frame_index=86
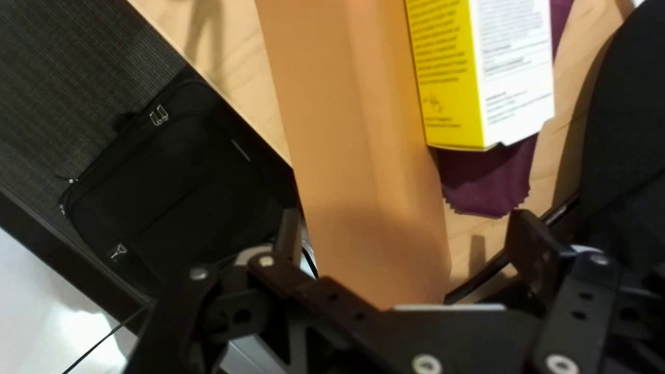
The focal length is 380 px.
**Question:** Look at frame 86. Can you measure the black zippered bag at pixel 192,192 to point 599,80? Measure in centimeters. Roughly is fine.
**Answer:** approximately 74 cm

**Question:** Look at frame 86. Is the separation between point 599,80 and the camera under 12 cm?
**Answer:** no

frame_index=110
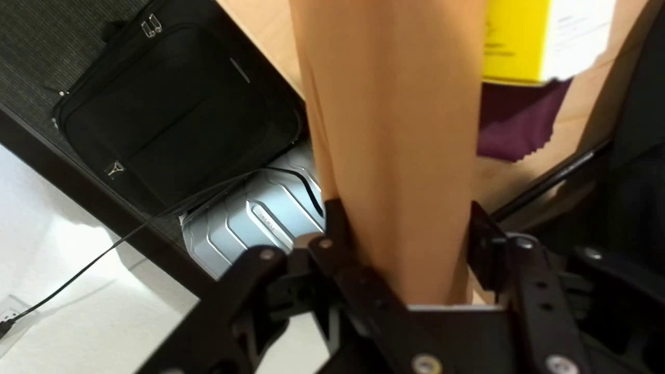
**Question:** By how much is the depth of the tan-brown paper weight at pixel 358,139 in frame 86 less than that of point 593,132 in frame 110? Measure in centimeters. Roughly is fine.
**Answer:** 3 cm

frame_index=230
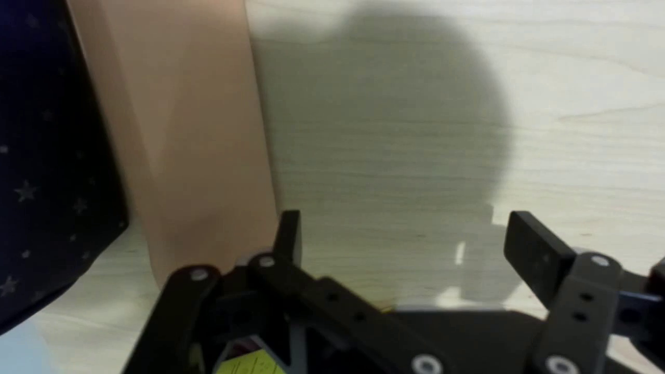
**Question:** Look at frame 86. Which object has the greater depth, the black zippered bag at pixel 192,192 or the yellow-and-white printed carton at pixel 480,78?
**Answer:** the black zippered bag

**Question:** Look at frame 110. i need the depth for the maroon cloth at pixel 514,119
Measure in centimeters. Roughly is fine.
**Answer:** approximately 18 cm

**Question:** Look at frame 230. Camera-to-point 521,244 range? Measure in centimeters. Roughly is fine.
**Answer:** approximately 15 cm

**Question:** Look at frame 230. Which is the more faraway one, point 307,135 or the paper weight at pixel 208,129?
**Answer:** point 307,135

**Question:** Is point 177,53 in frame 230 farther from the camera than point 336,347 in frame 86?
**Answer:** yes

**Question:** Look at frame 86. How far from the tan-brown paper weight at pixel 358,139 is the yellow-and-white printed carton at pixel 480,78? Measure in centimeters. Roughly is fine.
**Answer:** approximately 5 cm

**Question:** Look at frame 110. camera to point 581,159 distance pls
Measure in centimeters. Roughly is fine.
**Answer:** approximately 18 cm

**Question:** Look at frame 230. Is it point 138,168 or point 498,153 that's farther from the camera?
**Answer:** point 498,153

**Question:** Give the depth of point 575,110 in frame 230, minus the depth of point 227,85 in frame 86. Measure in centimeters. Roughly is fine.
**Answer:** -3 cm

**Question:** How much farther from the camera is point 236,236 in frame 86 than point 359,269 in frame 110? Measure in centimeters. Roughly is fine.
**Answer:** 71 cm

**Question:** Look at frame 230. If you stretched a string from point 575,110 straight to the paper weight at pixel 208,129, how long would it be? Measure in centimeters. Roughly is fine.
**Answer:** approximately 15 cm

